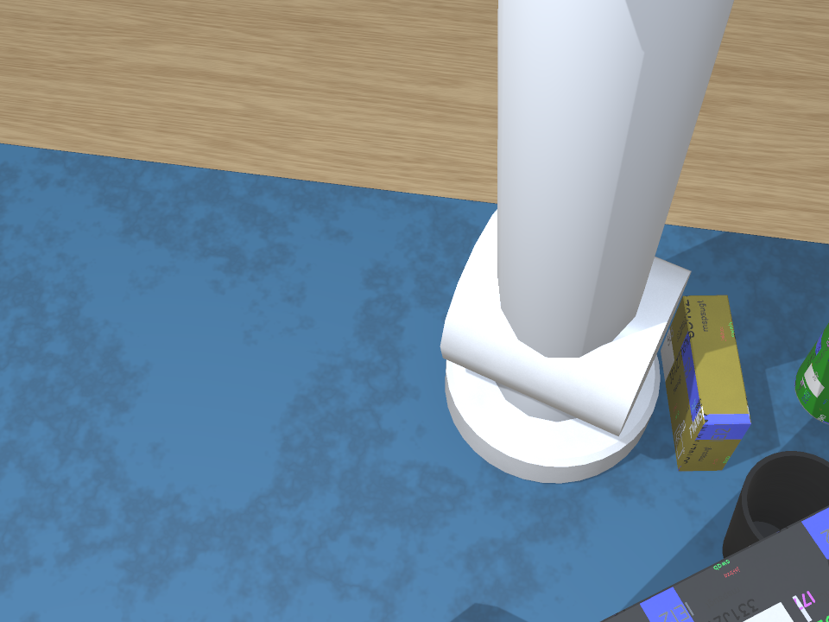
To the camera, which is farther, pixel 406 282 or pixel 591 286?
pixel 406 282

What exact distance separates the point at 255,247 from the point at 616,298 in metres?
0.336

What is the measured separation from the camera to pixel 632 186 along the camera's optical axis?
0.440 metres

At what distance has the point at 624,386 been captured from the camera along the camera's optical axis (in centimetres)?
61.2

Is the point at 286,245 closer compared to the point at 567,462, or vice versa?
the point at 567,462

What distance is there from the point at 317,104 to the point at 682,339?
4.593 feet

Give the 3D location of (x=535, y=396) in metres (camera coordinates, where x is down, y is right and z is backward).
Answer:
(0.050, 0.071, -0.658)

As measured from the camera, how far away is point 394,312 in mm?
781

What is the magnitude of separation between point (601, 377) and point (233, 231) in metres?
0.320

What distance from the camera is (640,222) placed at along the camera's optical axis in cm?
47.5

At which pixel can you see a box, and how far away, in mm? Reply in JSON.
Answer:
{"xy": [704, 383], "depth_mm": 671}

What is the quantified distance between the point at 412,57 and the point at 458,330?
1501 mm

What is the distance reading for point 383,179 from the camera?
6.313 feet

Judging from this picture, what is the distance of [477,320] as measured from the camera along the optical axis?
24.85 inches

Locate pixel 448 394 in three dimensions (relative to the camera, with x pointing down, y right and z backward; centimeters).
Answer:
(5.4, 2.2, -72.5)

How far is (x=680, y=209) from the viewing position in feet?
6.215

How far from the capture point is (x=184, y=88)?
79.68 inches

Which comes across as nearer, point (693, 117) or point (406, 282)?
point (693, 117)
